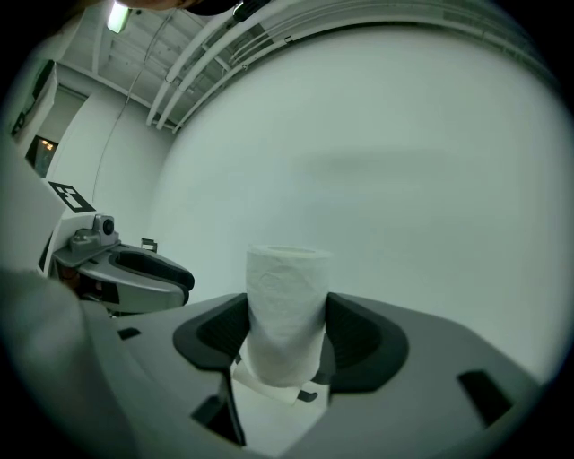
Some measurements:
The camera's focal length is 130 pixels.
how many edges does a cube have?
twelve edges
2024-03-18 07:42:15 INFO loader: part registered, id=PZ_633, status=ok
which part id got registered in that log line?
the part id registered was PZ_633.
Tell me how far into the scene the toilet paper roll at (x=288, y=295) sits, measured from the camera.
approx. 0.07 m
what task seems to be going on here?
the gripper seems to be picking up or holding something.
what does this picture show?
it's a fisheye view of a gripper holding a white paper roll in front of a plain white wall, with another gripper-like device off to the left.
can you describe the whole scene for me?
a grey gripper with black finger pads is holding a white paper roll in a room with pale walls. on the left there's another grey device with a small camera and a black and white marker on it. pipes and a bright light run along the ceiling at the top.
